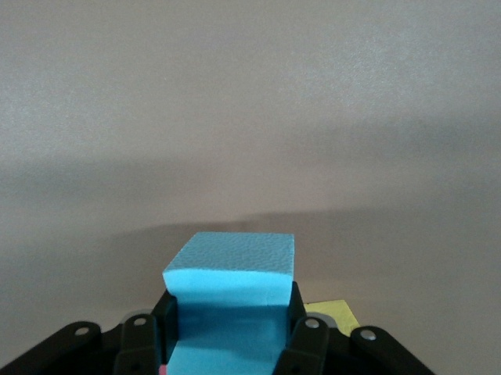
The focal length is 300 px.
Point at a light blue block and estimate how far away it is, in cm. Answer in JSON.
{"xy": [228, 279], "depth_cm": 12.8}
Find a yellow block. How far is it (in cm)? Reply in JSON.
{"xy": [338, 310], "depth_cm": 25.9}
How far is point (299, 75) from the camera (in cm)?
22.4
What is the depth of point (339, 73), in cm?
22.5
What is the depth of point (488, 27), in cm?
22.4
